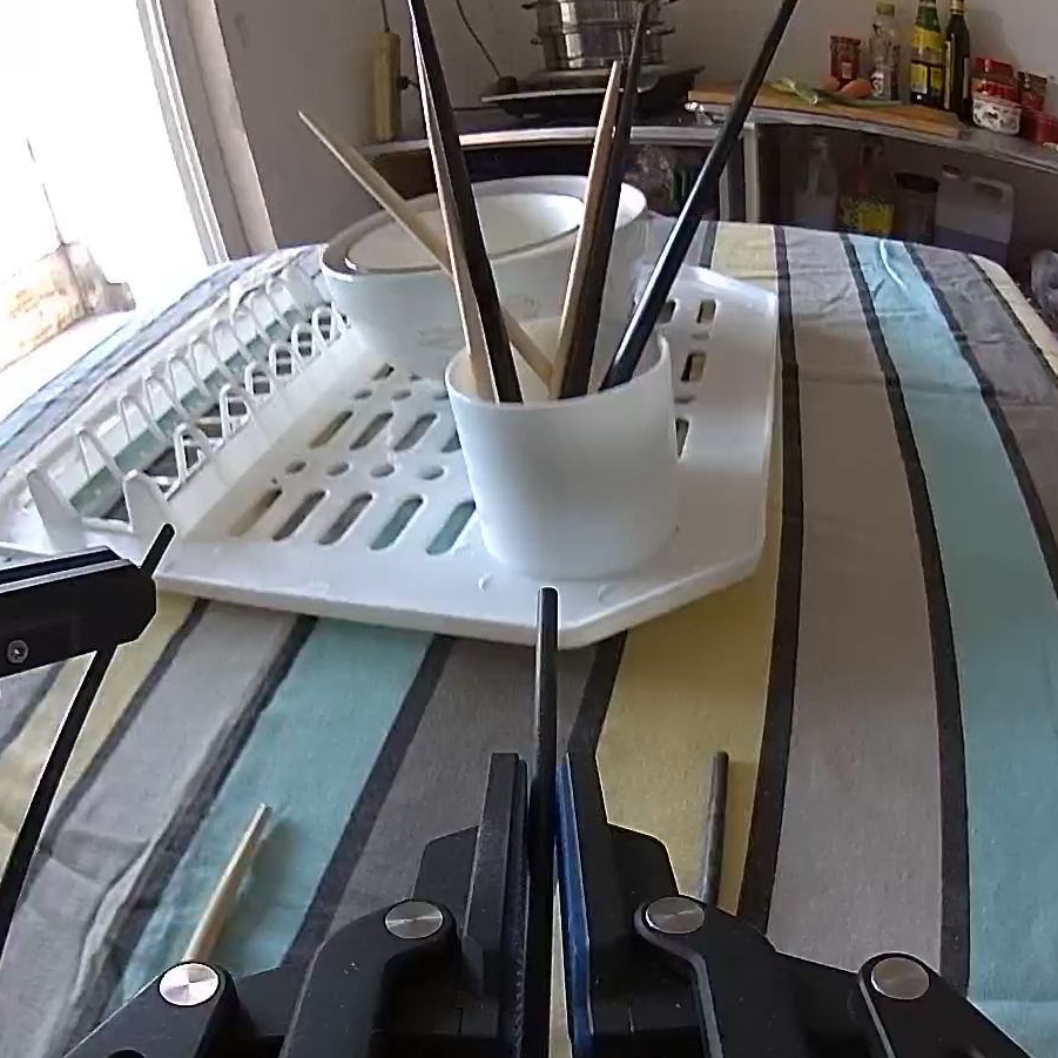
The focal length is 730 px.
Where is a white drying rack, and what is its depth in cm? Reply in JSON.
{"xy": [305, 471], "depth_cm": 29.3}
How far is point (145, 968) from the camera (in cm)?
15.1
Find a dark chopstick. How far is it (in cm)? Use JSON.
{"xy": [632, 349], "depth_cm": 20.8}
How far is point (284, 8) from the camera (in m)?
0.886
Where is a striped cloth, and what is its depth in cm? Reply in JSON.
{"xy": [964, 694], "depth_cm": 18.0}
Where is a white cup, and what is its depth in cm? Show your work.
Location: (573, 482)
Edges: (468, 471), (675, 452)
Apparent span = sqrt((675 - 468)**2 + (471 - 452)**2) = 208 px
Physical span ~ 6.0 cm
Depth = focal length * physical span / apparent span = 730 * 6.0 / 208 = 21.1 cm
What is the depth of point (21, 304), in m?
2.678
